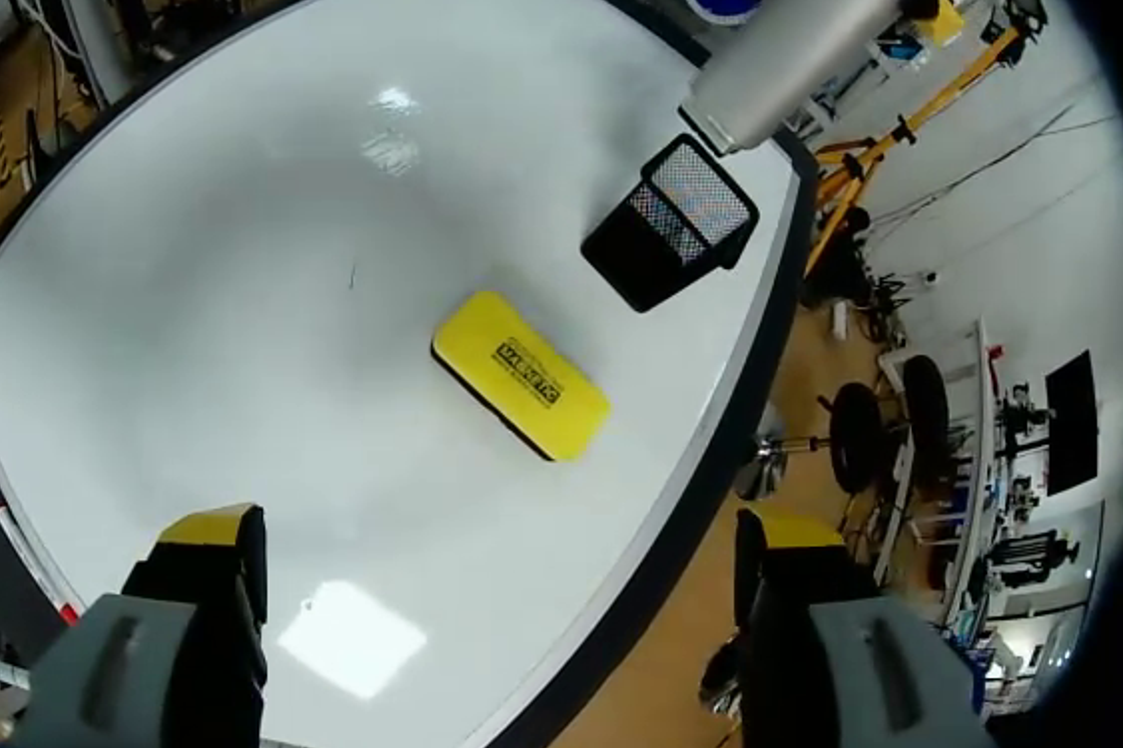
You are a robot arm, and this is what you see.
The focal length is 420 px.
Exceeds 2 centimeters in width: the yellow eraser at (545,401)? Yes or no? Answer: yes
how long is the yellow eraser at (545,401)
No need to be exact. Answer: about 11 centimeters
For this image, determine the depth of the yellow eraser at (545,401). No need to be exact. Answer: about 24 centimeters
